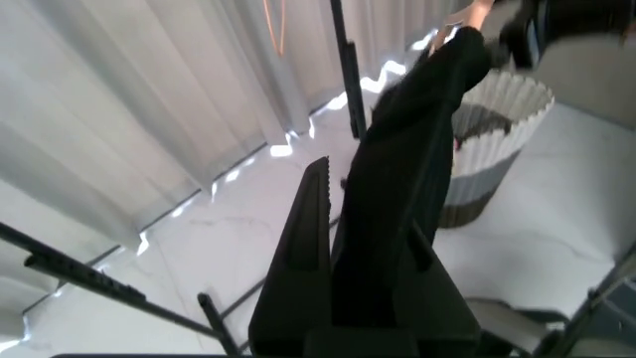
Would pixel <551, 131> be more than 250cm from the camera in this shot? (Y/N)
N.

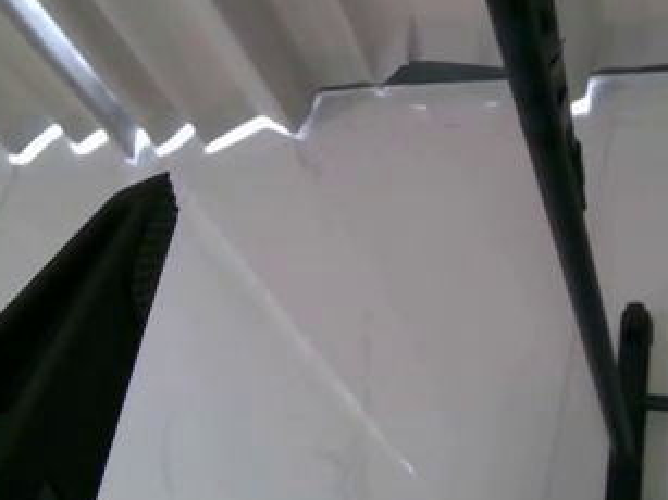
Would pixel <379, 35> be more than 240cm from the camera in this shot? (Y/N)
N.

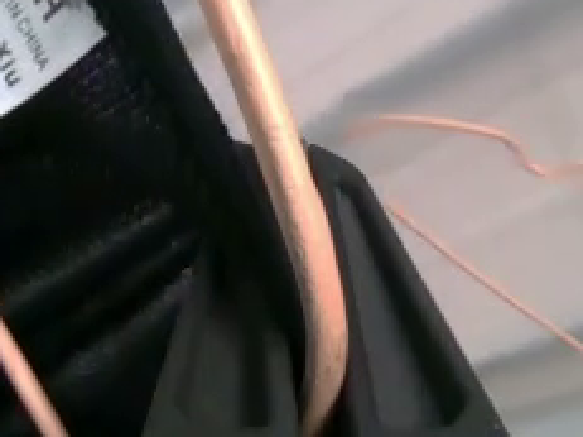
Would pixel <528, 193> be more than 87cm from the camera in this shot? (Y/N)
Y.

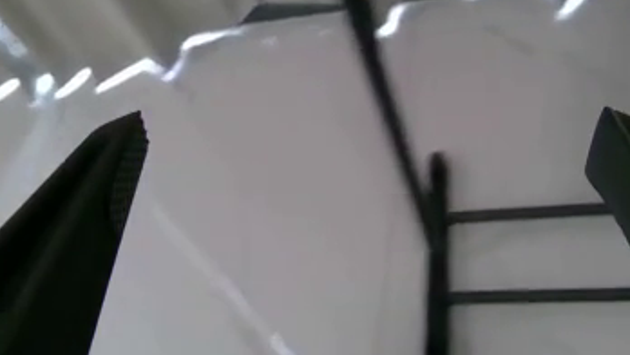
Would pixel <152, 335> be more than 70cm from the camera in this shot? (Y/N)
Y.

